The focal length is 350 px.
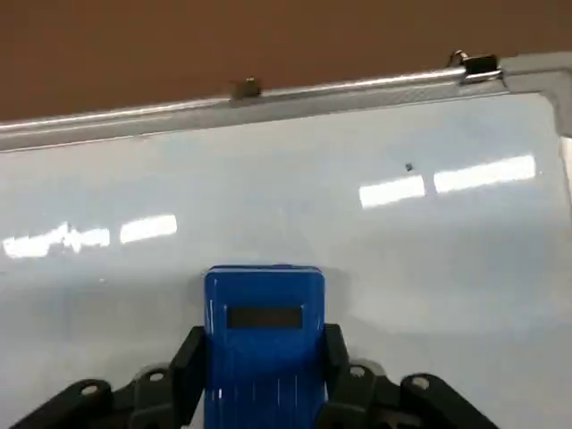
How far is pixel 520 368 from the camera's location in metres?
0.169

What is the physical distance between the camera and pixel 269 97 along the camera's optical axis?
0.181 metres

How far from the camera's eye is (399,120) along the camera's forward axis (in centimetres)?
18.0

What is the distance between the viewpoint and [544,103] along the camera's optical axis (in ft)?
0.577

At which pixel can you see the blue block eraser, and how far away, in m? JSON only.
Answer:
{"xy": [265, 380], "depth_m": 0.137}

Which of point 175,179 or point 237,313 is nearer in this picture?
point 237,313

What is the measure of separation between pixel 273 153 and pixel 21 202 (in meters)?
0.143

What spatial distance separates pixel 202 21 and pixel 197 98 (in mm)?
57

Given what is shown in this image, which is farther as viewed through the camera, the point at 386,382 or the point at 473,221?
the point at 473,221

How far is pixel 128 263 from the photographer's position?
0.184 m

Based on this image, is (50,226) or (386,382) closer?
(386,382)

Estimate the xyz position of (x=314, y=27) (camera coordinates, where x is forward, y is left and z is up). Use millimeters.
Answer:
(199, -16, 109)

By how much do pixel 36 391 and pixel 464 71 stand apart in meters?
0.279

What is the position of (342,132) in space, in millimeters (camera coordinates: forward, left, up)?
(182, -29, 44)

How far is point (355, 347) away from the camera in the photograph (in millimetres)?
175

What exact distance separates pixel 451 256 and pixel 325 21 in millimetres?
148

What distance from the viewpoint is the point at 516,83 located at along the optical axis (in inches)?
6.92

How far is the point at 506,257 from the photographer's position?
0.173m
